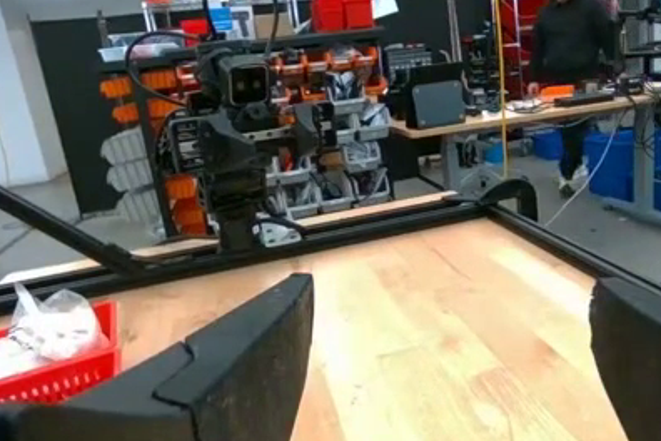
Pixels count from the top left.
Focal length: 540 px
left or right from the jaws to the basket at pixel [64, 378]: left
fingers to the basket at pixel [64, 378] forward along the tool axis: 0.243m
